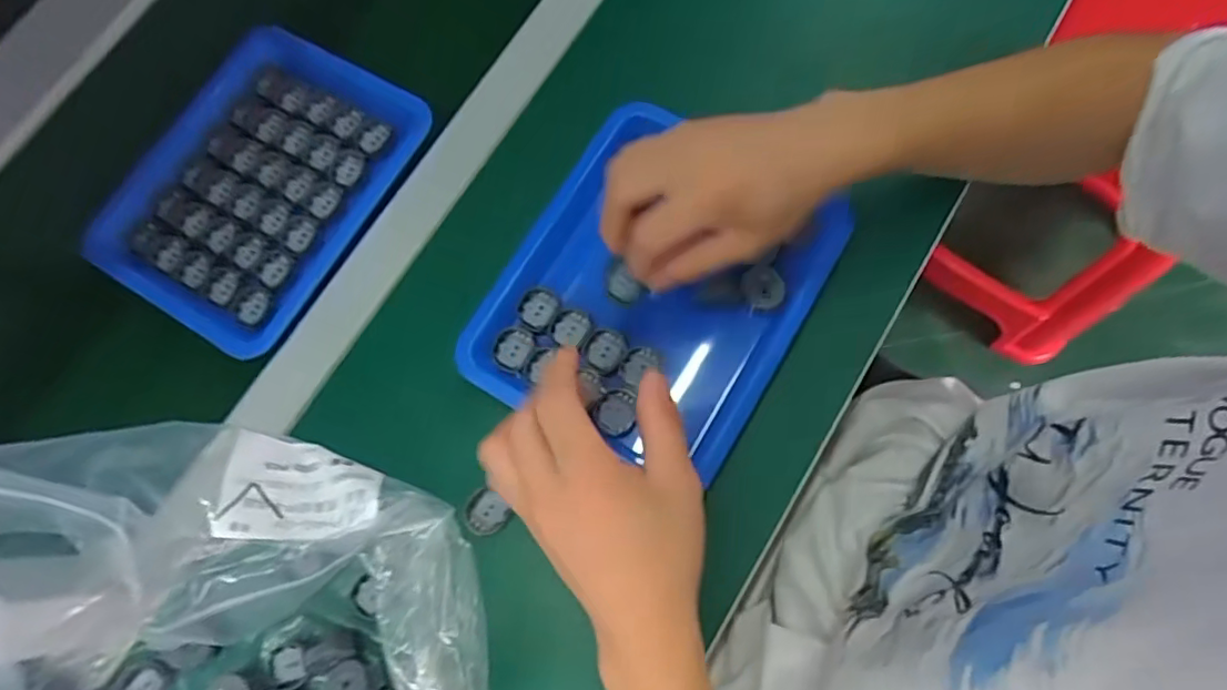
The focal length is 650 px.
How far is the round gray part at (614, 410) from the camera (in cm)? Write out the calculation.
Edges: (614, 390), (614, 437)
Real span ≈ 2.9 cm
Apparent span = 437 - 390 = 47 px
Depth = focal length × real span / apparent span = 650 × 2.9 / 47 = 40.1 cm
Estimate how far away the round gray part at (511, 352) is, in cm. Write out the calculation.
Edges: (524, 330), (505, 368)
Real span ≈ 2.8 cm
Apparent span = √((524 - 505)² + (368 - 330)²) = 42 px
Depth = focal length × real span / apparent span = 650 × 2.8 / 42 = 43.3 cm
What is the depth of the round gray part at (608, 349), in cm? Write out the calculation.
Edges: (619, 332), (593, 368)
Real span ≈ 2.8 cm
Apparent span = √((619 - 593)² + (368 - 332)²) = 44 px
Depth = focal length × real span / apparent span = 650 × 2.8 / 44 = 41.4 cm
